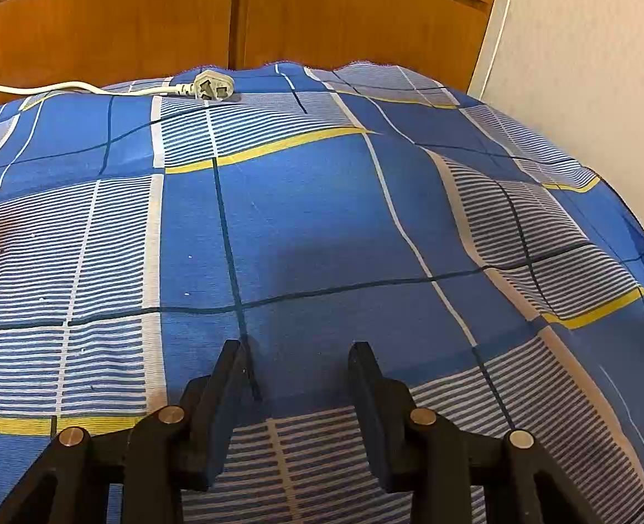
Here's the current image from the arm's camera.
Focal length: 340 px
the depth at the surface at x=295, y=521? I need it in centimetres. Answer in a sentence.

The depth of the surface at x=295, y=521 is 7.9 centimetres.

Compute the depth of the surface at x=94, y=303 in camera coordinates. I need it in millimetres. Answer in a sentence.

The camera sees the surface at x=94, y=303 at a depth of 118 millimetres.

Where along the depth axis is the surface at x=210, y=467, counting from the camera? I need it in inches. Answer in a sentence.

From where the picture was taken, the surface at x=210, y=467 is about 2.5 inches away.

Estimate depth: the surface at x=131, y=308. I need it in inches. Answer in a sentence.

In this image, the depth of the surface at x=131, y=308 is roughly 4.8 inches.

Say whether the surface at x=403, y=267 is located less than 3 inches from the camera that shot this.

No.

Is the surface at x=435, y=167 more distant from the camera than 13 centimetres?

Yes.

